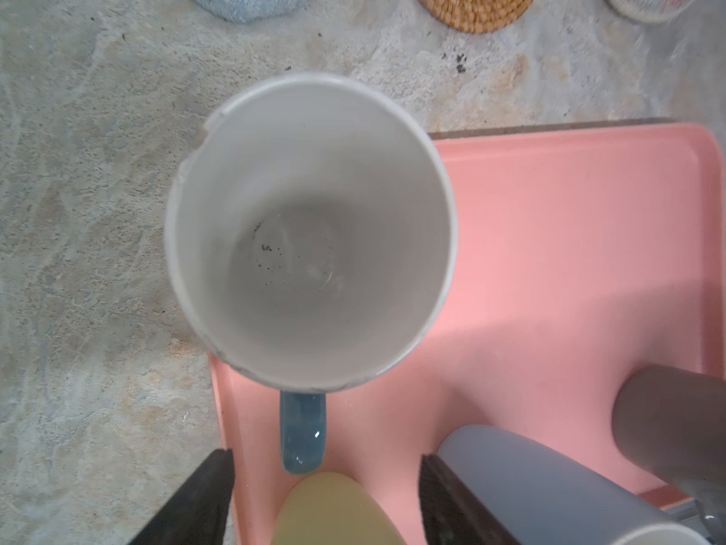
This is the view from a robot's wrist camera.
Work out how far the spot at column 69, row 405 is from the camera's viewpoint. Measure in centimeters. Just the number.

15.0

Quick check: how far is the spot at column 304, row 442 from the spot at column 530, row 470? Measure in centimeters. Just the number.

12.5

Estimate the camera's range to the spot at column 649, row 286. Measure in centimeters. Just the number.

26.8

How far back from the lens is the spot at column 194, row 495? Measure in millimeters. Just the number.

66

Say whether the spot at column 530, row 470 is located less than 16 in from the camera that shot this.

Yes.

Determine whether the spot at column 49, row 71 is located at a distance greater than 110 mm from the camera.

Yes.

